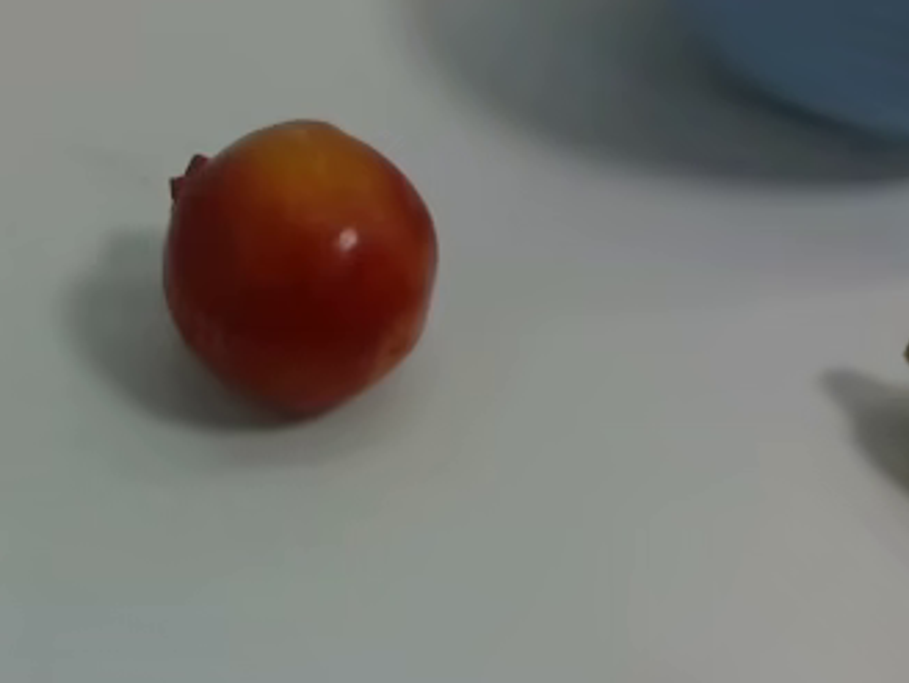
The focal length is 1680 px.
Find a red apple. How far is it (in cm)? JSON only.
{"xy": [299, 269], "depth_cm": 42.5}
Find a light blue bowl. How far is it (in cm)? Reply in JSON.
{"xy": [877, 40], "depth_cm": 46.2}
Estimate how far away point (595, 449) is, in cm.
45.5
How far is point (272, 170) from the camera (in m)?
0.433
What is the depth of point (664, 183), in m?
0.529
